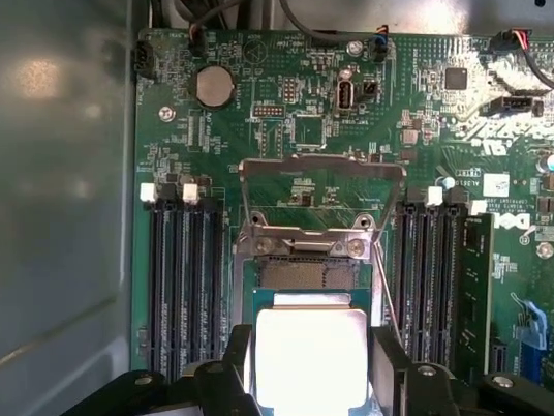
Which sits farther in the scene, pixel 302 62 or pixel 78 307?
pixel 302 62

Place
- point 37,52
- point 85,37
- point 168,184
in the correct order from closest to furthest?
point 37,52, point 85,37, point 168,184

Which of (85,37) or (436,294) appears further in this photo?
(436,294)

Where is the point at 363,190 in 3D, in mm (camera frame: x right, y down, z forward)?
(44, -9, 208)

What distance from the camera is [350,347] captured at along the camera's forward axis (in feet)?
0.463

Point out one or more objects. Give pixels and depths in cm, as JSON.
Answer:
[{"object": "cpu", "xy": [311, 359], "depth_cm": 14.1}, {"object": "motherboard", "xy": [290, 92], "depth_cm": 20.8}, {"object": "memory slot banks", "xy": [184, 268], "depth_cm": 20.9}, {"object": "load plate", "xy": [321, 177], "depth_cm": 20.8}, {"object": "socket", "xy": [301, 270], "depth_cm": 20.3}]

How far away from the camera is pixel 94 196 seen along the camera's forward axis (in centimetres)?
17.4

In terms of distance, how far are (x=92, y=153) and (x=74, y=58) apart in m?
0.038

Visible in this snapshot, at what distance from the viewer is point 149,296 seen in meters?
0.207

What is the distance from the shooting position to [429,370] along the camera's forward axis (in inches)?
4.14

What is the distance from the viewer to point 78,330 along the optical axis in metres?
0.164

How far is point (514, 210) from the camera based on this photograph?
0.675 feet

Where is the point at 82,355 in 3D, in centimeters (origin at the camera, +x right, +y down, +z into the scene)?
(-8.1, 6.1, 16.8)

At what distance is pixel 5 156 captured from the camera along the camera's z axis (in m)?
0.118

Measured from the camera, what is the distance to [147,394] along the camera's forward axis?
3.75 inches

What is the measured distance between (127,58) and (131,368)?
0.159 metres

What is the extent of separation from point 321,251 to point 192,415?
0.119m

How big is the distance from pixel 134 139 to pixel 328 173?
102 mm
